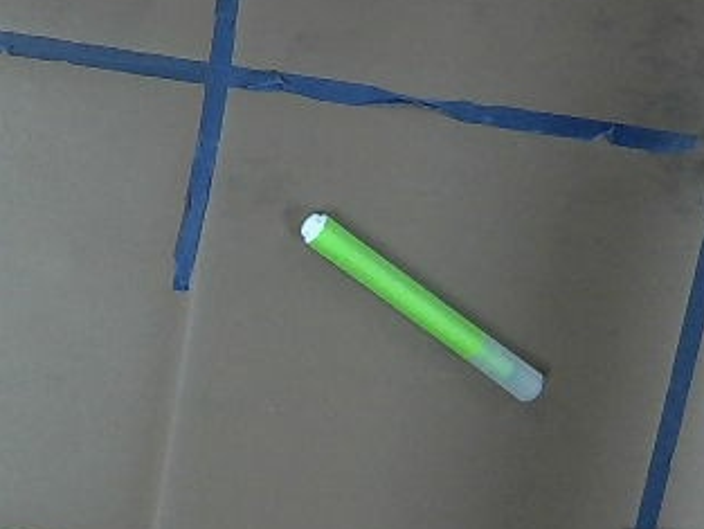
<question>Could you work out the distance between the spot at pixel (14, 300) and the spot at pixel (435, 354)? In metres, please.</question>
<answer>Taking depth into account, the spot at pixel (14, 300) and the spot at pixel (435, 354) are 0.198 metres apart.</answer>
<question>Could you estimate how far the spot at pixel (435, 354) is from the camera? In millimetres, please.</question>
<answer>In camera coordinates, the spot at pixel (435, 354) has a depth of 502 millimetres.</answer>
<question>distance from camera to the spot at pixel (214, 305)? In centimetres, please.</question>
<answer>The distance from the camera to the spot at pixel (214, 305) is 48.3 centimetres.</answer>
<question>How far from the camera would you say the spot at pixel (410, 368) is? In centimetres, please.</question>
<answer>The distance from the camera to the spot at pixel (410, 368) is 50.2 centimetres.</answer>
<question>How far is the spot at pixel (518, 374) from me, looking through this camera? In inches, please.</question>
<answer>Along the camera's viewing axis, the spot at pixel (518, 374) is 19.7 inches out.</answer>
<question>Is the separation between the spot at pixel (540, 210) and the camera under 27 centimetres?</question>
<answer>no</answer>
